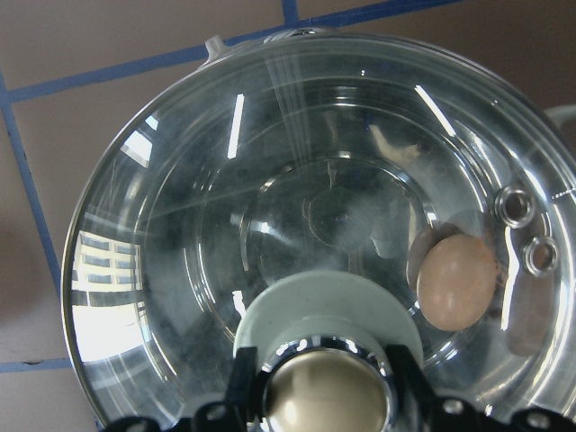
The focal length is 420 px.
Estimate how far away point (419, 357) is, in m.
0.155
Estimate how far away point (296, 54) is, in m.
0.183
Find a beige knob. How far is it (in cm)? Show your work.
Position in the image: (322, 391)
Endpoints: (267, 391), (383, 391)
Size in pixels = 383 - 267 = 116 px
Actual size ≈ 3.7 cm
Depth = focal length * actual size / size in pixels = 420 * 3.7 / 116 = 13.4 cm
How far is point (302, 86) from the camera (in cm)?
20.5
